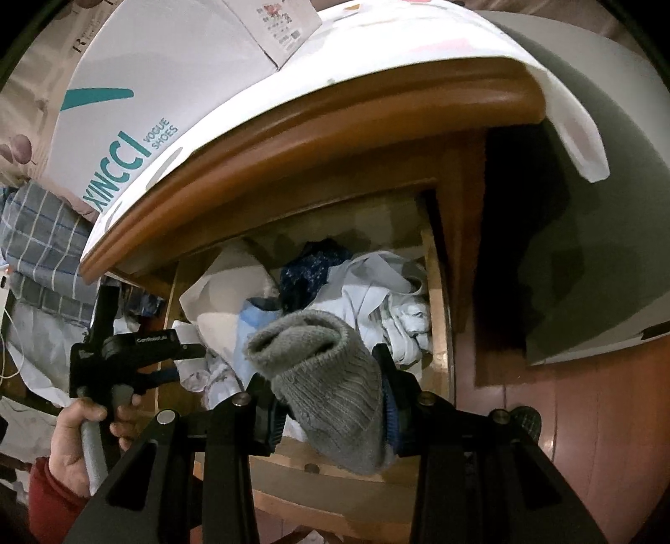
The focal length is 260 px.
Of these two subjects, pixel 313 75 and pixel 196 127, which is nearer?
pixel 313 75

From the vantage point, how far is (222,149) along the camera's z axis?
0.090 m

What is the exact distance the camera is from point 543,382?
0.350 metres

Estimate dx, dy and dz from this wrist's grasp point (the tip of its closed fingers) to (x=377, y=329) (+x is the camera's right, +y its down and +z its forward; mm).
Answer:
(32, -3, 63)

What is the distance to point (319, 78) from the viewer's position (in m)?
0.068

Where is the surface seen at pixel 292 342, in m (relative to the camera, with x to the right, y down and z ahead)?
(-0.014, 0.019, 0.086)

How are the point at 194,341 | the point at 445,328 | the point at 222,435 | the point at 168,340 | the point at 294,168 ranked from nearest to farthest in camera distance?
the point at 222,435
the point at 294,168
the point at 445,328
the point at 168,340
the point at 194,341

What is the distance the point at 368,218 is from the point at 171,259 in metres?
0.245

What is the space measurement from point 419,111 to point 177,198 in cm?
12.0

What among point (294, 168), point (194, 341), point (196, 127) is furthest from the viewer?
point (194, 341)

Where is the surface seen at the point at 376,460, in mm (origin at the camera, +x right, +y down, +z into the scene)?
(17, 71, 86)

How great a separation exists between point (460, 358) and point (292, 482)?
1.326ft

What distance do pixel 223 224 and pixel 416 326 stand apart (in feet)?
0.559

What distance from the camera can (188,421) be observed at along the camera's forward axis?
7.0 centimetres

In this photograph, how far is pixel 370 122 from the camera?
0.243 feet

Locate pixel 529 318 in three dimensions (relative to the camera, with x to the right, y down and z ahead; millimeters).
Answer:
(287, 49, 299)

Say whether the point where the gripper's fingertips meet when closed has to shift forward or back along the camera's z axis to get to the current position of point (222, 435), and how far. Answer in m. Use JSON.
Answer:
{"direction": "back", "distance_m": 0.068}

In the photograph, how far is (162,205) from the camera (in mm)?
118

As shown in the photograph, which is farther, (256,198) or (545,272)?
(545,272)

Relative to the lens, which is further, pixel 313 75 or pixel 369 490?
pixel 369 490

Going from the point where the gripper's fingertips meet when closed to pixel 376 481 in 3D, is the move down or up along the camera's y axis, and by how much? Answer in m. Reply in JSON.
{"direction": "down", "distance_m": 0.110}

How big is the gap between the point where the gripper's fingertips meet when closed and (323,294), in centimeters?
10.5

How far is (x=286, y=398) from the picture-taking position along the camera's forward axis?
0.082 m

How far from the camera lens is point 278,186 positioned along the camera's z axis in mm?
148

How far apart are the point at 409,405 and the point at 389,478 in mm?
123

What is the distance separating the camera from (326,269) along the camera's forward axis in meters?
0.258

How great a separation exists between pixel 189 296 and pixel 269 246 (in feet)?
0.468
